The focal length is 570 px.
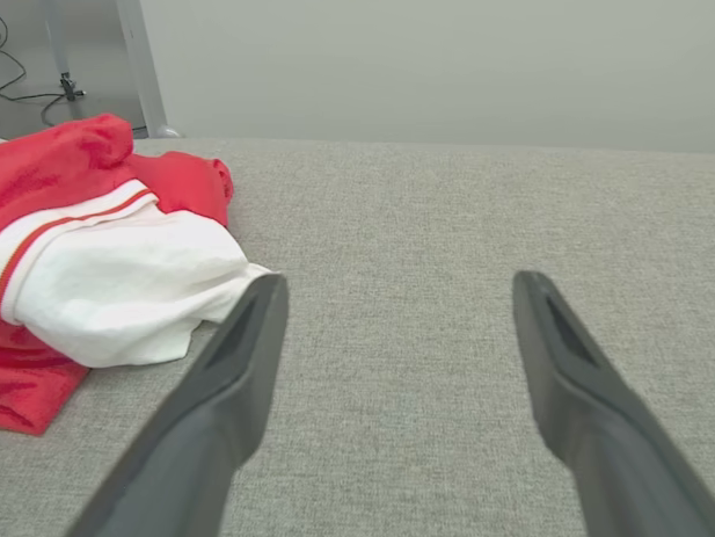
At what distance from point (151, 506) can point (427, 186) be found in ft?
1.02

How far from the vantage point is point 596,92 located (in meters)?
0.58

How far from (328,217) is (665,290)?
18.2 cm

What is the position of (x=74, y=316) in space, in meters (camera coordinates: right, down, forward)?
(-0.106, 0.018, 0.215)

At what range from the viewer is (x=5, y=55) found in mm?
1504

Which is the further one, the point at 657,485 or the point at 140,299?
the point at 140,299

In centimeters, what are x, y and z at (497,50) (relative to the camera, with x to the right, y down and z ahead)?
(14.4, -22.4, 57.0)

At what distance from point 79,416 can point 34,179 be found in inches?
3.87

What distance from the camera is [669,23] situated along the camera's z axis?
1.741 feet

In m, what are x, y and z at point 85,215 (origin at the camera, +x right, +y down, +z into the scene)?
(-0.117, -0.023, 0.246)

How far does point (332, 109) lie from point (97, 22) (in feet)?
4.79

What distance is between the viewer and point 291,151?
41.3 cm

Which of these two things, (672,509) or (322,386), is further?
(322,386)

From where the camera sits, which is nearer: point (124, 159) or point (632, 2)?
point (124, 159)

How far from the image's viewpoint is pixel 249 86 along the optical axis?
2.071ft

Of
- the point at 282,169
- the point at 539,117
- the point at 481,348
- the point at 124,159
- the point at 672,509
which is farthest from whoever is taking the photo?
the point at 539,117

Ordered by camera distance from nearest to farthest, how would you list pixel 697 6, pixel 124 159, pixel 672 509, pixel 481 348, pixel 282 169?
pixel 672 509
pixel 481 348
pixel 124 159
pixel 282 169
pixel 697 6

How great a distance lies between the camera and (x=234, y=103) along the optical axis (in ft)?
2.12

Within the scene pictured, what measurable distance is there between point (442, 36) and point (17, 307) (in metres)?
0.49

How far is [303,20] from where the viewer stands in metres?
0.58

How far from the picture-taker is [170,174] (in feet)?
0.97

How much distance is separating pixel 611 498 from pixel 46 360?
0.741 ft

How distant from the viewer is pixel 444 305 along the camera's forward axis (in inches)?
10.53
